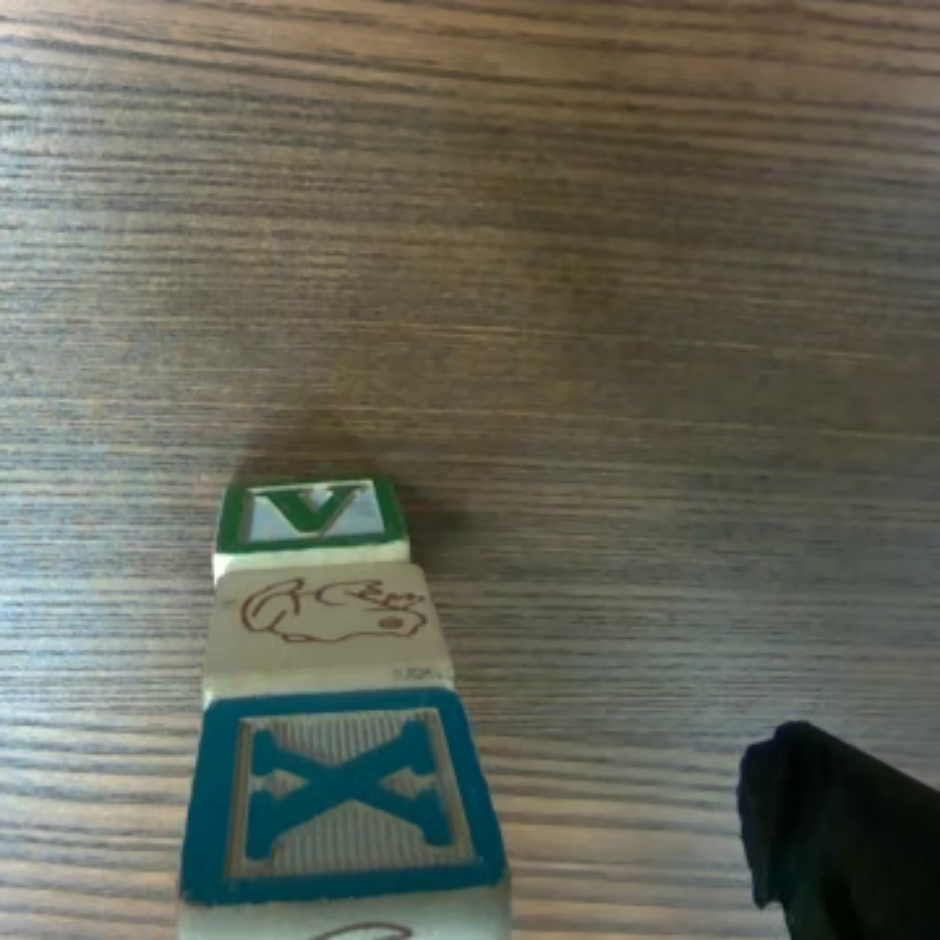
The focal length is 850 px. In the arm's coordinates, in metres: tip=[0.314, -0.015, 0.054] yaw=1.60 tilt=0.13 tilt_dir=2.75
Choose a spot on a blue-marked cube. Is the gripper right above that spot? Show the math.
Blue-marked cube: pixel (340, 818)
Spot straight below the gripper: (349, 771)
Error right in the image ≈ -0.001 m
Error up in the image ≈ 0.006 m, ignoring height (the point only appears below the landing spot because of the viewpoint)
Image right, in the arm's axes = (cos(yaw), sin(yaw)) = (cos(1.60), sin(1.60)) = (-0.029, 1.000)
Image up, in the arm's axes = (-sin(yaw), cos(yaw)) = (-1.000, -0.029)
Move = error right × image right + error up × image up = -0.001 × (-0.029, 1.000) + 0.006 × (-1.000, -0.029) = (-0.006, -0.001) m
Goal = tip + move = (0.314, -0.015) + (-0.006, -0.001) = (0.308, -0.016) m
Distance to move = √((-0.006)² + (-0.001)²) = 0.006 m
Lined up (within 0.02 m)? 0.006 < 0.02, so yes
